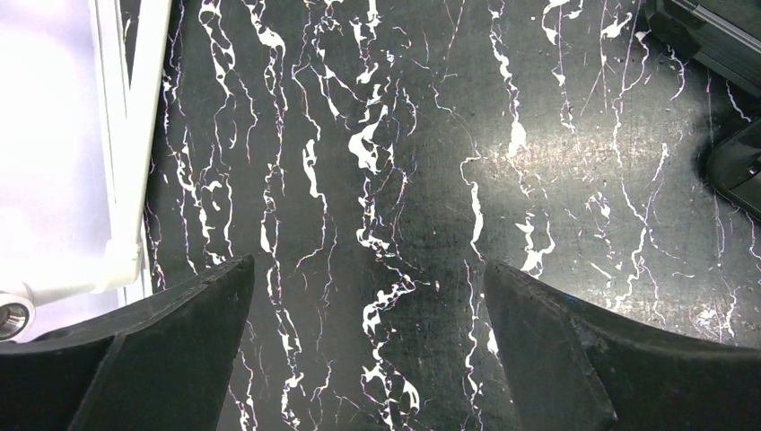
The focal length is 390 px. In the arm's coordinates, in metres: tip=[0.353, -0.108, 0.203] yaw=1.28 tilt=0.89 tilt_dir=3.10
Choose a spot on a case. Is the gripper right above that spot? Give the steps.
Case: at (709, 37)
Where the gripper would land: (433, 235)
Gap right in the picture ≈ 0.170 m
Gap up in the picture ≈ 0.126 m
Picture right, in the arm's axes = (cos(yaw), sin(yaw)) = (cos(1.28), sin(1.28)) = (0.287, 0.958)
Picture up, in the arm's axes = (-sin(yaw), cos(yaw)) = (-0.958, 0.287)
Move = gap right * picture right + gap up * picture up = 0.170 * (0.287, 0.958) + 0.126 * (-0.958, 0.287) = (-0.072, 0.199) m
Target = tip + move = (0.353, -0.108) + (-0.072, 0.199) = (0.281, 0.091) m
Length of the move = sqrt((-0.072)^2 + 0.199^2) = 0.212 m
Lined up (within 0.02 m)? 0.212 >= 0.02, so no
